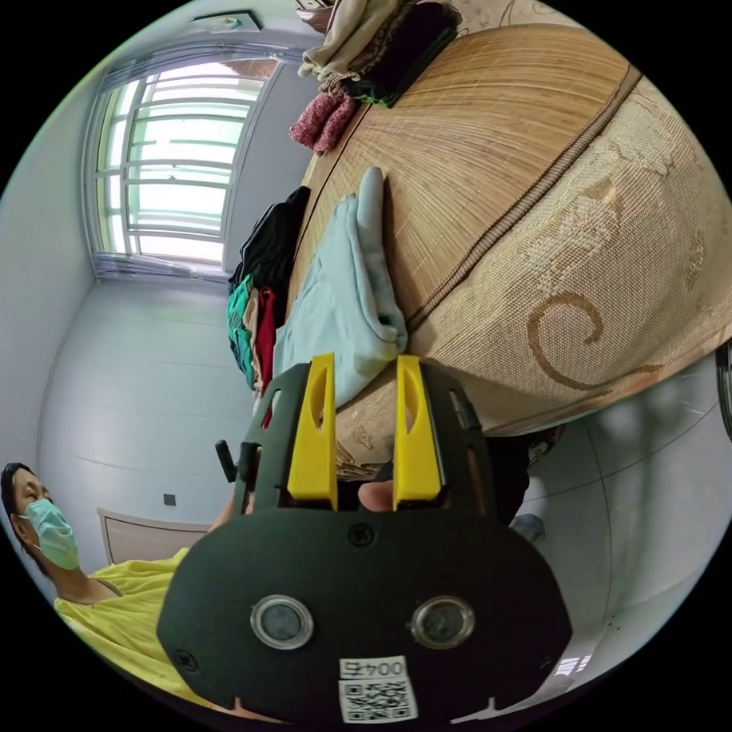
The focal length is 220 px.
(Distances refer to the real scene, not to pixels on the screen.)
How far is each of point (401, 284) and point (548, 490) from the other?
91.3 cm

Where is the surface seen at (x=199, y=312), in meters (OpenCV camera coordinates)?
(-2.700, -0.875, 2.966)

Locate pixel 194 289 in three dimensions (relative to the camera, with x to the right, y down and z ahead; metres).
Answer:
(-2.955, -1.314, 3.047)

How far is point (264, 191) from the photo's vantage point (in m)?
2.235

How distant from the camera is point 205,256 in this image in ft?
9.741

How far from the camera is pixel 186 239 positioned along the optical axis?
8.370 ft

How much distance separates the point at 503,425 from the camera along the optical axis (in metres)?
0.225

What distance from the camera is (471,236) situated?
0.571 ft

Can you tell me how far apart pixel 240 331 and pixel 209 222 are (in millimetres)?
2897

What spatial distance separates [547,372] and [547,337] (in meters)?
0.033

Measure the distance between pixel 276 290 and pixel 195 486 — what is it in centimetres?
259.1

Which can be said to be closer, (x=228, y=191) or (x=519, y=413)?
(x=519, y=413)

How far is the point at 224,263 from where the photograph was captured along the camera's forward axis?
119.26 inches

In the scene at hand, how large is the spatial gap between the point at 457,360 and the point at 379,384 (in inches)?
4.49

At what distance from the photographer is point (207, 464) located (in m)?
2.192

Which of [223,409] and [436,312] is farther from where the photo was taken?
[223,409]

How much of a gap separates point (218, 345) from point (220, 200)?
7.192 ft

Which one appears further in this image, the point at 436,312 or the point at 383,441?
the point at 383,441

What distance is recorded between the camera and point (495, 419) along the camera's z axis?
0.721ft

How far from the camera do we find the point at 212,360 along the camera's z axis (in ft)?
9.193

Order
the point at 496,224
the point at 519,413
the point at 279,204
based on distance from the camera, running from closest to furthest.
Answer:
the point at 496,224 < the point at 519,413 < the point at 279,204

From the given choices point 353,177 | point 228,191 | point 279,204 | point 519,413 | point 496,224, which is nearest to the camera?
point 496,224

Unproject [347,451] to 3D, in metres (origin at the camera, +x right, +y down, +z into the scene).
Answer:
(-0.037, 0.167, 0.414)
